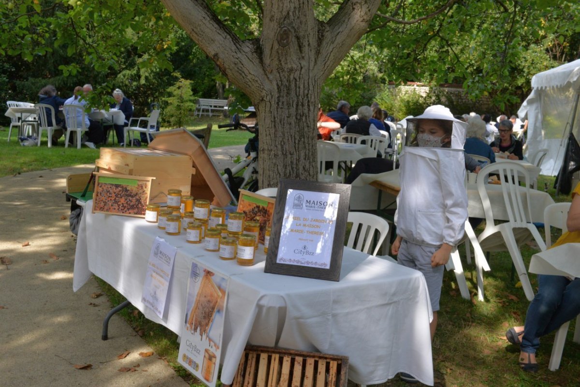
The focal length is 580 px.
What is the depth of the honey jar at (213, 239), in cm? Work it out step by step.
Opposite edges: (212, 227), (212, 251)
True size ≈ 12.3 cm
Apparent size = 251 - 227 = 24 px
Depth = focal length * true size / apparent size = 580 * 12.3 / 24 = 297.2 cm
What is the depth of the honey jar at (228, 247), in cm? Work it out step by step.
Opposite edges: (227, 235), (227, 260)
True size ≈ 11.9 cm
Apparent size = 260 - 235 = 25 px
Depth = focal length * true size / apparent size = 580 * 11.9 / 25 = 276.1 cm
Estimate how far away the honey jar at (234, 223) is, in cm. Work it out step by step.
Opposite edges: (235, 211), (236, 235)
True size ≈ 12.1 cm
Apparent size = sqrt((236 - 235)^2 + (235 - 211)^2) = 24 px
Depth = focal length * true size / apparent size = 580 * 12.1 / 24 = 292.4 cm
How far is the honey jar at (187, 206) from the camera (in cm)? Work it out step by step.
Opposite edges: (185, 195), (184, 214)
True size ≈ 12.1 cm
Apparent size = sqrt((185 - 184)^2 + (214 - 195)^2) = 19 px
Depth = focal length * true size / apparent size = 580 * 12.1 / 19 = 369.4 cm
